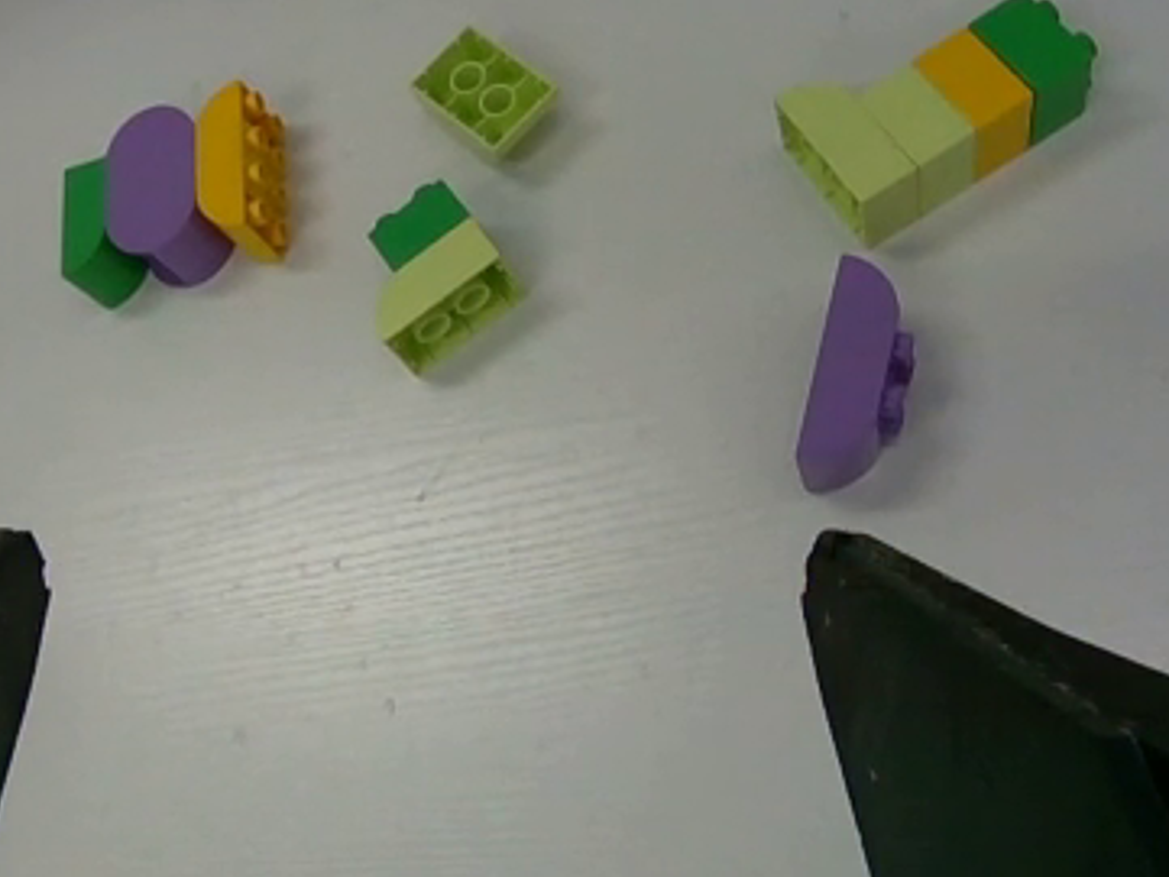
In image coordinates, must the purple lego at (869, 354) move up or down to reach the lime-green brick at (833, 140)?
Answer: up
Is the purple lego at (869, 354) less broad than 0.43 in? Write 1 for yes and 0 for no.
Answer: 0
